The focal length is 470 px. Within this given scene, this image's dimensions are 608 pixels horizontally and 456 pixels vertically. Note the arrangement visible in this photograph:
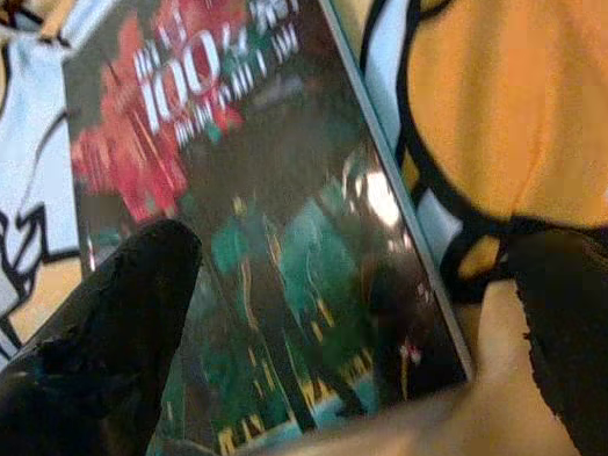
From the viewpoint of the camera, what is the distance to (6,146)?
27.6 cm

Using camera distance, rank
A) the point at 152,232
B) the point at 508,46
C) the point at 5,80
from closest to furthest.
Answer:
the point at 152,232
the point at 508,46
the point at 5,80

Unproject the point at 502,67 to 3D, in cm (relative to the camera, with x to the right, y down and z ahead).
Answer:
(4.9, -3.9, 11.2)

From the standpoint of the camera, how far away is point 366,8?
0.477 ft

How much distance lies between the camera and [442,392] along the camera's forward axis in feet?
0.34

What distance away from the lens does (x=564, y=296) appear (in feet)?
0.25

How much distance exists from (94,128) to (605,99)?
0.652 ft

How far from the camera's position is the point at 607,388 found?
6.6 centimetres

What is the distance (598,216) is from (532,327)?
27 mm

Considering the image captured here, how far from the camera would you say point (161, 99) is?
0.613 feet

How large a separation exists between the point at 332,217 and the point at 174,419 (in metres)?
0.08

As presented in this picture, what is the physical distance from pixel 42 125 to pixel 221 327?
0.18m

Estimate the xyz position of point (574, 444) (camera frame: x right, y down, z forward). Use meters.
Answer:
(0.046, 0.037, 0.079)

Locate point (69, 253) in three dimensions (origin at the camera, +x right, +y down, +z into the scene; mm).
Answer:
(-105, 11, 212)

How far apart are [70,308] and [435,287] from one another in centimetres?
7.5

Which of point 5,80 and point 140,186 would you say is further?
point 5,80

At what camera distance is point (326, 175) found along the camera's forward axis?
0.429 ft

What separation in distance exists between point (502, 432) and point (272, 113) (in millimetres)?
107

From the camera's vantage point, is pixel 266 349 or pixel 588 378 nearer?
pixel 588 378

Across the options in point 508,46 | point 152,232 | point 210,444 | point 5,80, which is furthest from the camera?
point 5,80

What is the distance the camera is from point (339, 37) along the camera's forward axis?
139mm

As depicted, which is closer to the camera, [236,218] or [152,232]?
[152,232]

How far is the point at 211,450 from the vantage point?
0.14 m
